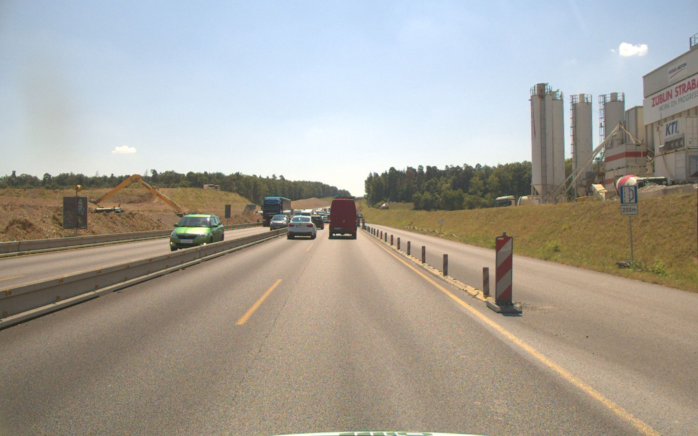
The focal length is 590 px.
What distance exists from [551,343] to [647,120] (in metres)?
71.3

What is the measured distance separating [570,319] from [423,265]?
9663 millimetres

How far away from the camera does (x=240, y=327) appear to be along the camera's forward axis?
814cm

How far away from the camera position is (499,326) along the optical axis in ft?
27.4

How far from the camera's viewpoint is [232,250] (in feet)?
79.3

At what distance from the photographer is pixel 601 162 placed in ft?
260

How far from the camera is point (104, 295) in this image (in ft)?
35.8

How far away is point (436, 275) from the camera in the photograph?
15496 mm

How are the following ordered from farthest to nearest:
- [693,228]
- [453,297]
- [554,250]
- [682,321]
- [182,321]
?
[554,250] → [693,228] → [453,297] → [682,321] → [182,321]

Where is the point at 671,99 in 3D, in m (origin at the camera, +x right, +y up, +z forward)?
(34.51, 11.93, 63.96)

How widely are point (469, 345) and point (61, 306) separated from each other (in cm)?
639

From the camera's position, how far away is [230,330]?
787cm

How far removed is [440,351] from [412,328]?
144cm

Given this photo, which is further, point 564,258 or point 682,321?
point 564,258

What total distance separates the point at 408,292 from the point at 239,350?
5928 millimetres

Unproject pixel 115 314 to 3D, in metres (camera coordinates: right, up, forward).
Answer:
(-3.75, -1.49, 9.19)

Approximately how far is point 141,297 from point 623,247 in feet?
66.1

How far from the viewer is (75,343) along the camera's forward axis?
7069 mm

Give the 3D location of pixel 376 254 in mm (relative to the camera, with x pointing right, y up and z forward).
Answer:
(901, -1571, 24279)

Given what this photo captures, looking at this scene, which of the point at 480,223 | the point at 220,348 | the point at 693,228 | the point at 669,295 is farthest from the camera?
the point at 480,223

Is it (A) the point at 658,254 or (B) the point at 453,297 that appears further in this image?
(A) the point at 658,254

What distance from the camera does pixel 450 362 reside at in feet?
20.7

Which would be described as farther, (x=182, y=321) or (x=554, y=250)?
(x=554, y=250)
